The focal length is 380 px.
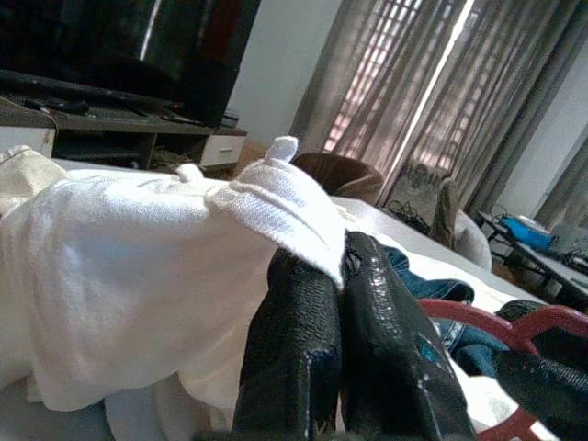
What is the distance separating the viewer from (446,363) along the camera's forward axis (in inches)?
2.38

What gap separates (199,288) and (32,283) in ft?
0.197

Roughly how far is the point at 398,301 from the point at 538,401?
97 mm

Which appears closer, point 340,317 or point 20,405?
point 340,317

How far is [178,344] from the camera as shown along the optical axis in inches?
4.58

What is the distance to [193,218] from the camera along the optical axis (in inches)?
3.63

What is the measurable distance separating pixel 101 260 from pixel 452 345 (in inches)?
12.67

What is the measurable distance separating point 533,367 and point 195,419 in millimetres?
192

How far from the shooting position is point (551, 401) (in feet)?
0.400

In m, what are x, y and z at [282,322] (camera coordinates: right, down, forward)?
(-0.002, 0.017, 0.061)

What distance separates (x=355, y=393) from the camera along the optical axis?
0.063m

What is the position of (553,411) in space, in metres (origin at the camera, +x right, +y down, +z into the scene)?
(0.083, 0.061, 0.121)

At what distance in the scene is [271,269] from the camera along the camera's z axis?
0.242 feet

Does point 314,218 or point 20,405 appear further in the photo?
point 20,405

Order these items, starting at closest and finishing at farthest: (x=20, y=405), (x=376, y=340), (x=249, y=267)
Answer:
1. (x=376, y=340)
2. (x=249, y=267)
3. (x=20, y=405)

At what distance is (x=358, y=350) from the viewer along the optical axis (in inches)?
2.47

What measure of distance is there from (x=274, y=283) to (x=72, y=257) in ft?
0.250

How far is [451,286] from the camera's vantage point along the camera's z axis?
1.353 feet

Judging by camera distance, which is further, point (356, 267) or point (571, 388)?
point (571, 388)

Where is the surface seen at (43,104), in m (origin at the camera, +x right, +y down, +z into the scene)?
(-0.799, -0.373, 1.167)

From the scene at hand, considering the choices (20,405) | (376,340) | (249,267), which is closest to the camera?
(376,340)

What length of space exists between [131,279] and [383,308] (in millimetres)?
77

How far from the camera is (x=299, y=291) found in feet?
0.213
